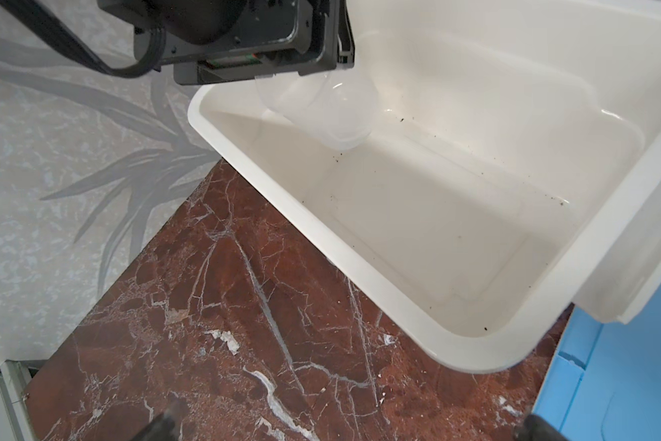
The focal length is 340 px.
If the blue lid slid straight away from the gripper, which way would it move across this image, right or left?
right

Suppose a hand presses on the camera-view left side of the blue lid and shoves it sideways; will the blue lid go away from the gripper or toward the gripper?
away from the gripper

